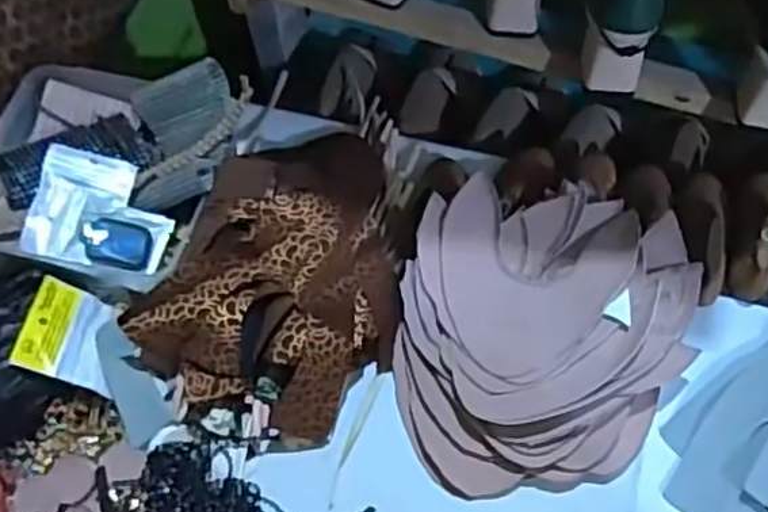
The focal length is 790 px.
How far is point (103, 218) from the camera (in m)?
0.65
